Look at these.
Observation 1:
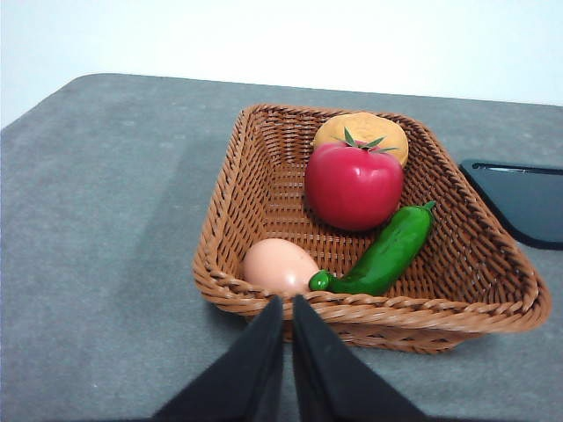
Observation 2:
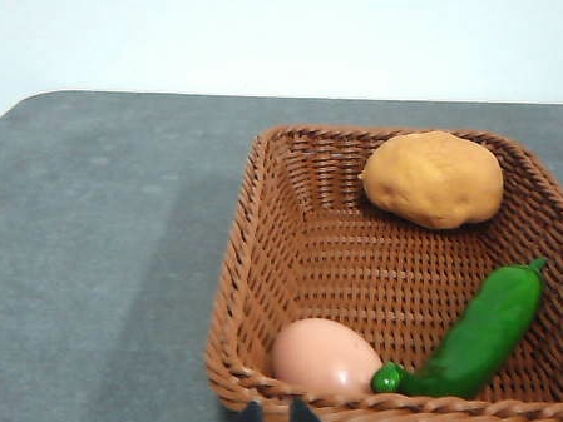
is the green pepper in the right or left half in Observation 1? right
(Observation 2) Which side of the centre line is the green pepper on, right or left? right
